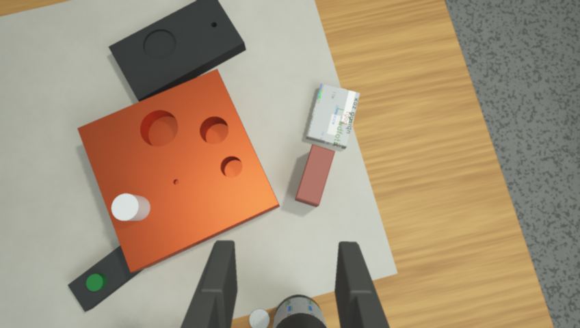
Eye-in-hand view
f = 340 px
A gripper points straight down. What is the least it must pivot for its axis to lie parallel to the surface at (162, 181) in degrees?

90°

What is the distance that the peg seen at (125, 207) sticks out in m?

0.027 m

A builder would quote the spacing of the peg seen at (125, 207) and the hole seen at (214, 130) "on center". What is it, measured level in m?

0.110 m

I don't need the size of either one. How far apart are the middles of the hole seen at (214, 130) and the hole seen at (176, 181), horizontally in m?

0.066 m

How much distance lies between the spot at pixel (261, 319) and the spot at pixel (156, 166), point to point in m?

0.196 m

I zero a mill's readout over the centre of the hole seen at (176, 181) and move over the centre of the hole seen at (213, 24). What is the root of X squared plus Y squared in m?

0.193 m

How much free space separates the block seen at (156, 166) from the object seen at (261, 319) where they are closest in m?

0.089 m

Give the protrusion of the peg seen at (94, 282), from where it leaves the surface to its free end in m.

0.008 m

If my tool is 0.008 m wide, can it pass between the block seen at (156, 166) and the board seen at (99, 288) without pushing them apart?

No

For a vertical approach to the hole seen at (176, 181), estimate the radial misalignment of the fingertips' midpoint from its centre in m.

0.129 m

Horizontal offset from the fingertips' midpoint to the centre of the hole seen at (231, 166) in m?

0.095 m

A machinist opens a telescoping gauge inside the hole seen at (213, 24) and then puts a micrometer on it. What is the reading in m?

0.007 m

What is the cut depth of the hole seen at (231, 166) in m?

0.024 m

